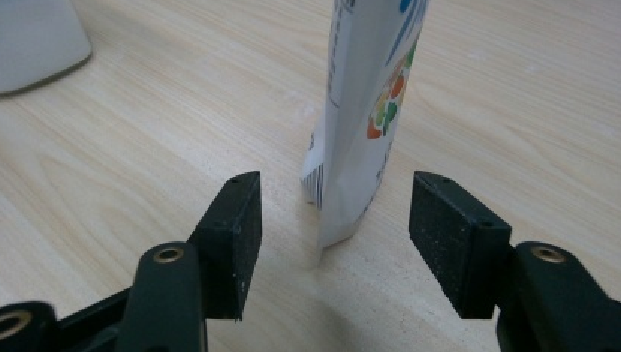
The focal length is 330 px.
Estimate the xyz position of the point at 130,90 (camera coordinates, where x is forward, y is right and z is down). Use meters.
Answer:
(0.201, -0.112, -0.053)

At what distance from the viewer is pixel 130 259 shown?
13.9 cm

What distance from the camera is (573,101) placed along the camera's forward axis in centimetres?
24.6

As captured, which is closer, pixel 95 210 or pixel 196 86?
pixel 95 210

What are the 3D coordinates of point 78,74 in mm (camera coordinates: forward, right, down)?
(205, -148, -65)

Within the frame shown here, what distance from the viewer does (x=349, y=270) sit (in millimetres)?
148

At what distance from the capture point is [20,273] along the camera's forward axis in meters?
0.13

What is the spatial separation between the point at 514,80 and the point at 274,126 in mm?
195

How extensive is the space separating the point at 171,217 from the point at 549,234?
0.635 feet

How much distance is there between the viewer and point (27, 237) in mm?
140

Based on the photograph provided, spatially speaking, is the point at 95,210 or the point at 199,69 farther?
the point at 199,69

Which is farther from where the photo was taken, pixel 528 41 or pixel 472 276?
pixel 528 41

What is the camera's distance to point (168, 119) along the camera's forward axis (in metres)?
0.19

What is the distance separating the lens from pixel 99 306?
0.06 m

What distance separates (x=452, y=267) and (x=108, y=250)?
5.42 inches

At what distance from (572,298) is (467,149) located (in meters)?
0.16

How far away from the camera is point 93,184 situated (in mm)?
159
